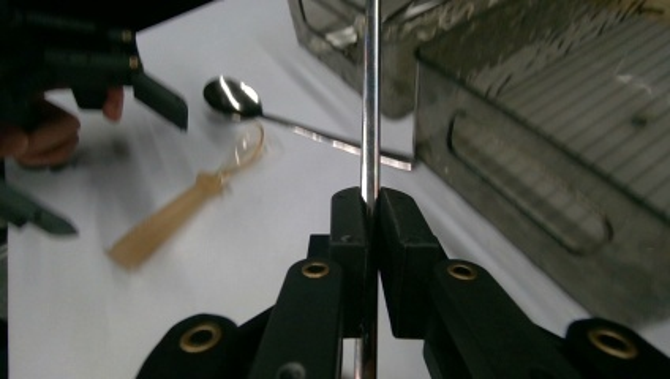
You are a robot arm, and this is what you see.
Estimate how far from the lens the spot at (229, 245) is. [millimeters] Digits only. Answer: 213
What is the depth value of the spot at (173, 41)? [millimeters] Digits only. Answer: 371
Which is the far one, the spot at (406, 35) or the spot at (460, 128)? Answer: spot at (406, 35)
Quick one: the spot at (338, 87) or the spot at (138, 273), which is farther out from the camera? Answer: spot at (338, 87)
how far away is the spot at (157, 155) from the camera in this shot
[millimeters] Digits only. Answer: 271
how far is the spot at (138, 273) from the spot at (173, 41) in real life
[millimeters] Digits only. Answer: 272
